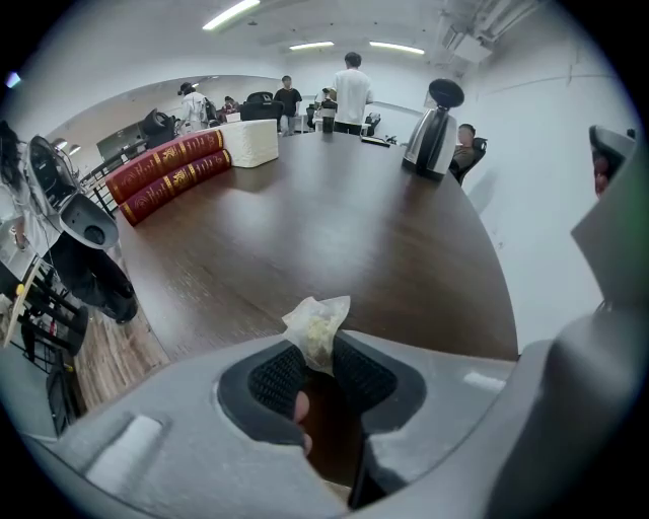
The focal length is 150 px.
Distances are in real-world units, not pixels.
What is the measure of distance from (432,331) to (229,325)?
0.17m

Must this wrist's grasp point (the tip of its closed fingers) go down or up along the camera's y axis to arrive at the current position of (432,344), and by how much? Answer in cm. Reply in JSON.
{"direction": "down", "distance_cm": 2.1}

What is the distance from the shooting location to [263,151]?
33.3 cm

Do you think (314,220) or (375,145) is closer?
(314,220)

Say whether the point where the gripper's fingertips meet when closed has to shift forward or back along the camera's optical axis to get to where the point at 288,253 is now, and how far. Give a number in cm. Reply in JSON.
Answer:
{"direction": "forward", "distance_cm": 4.9}

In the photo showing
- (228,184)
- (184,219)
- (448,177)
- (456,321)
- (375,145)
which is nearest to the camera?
(456,321)

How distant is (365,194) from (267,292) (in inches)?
9.21

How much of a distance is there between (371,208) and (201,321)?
10.09 inches

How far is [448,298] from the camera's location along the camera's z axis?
0.427 feet

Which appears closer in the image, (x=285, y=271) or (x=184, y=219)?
(x=285, y=271)

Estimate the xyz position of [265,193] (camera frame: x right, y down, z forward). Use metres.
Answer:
(-0.094, -0.110, 0.246)

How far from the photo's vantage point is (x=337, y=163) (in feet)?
1.21

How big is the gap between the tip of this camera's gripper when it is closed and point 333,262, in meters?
0.07

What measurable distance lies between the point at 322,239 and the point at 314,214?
0.170ft

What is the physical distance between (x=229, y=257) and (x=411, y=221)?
0.830 ft

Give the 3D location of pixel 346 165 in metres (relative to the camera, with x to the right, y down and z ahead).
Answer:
(0.069, -0.239, 0.364)

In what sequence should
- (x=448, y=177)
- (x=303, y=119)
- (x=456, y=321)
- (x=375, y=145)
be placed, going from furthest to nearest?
(x=303, y=119) > (x=375, y=145) > (x=448, y=177) > (x=456, y=321)

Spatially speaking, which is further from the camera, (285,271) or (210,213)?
(210,213)

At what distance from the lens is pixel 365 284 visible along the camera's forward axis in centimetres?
13.9

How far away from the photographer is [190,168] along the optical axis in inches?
9.75

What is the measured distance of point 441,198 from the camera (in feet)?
0.97

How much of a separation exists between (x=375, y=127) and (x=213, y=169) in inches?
226.26

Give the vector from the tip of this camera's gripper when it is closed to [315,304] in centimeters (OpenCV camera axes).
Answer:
(-1.1, -1.3, 1.4)

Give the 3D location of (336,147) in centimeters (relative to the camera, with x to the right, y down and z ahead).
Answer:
(6.2, -41.7, 51.0)

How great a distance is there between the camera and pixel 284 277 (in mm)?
140

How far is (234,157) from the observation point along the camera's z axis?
0.32m

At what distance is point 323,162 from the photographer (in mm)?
367
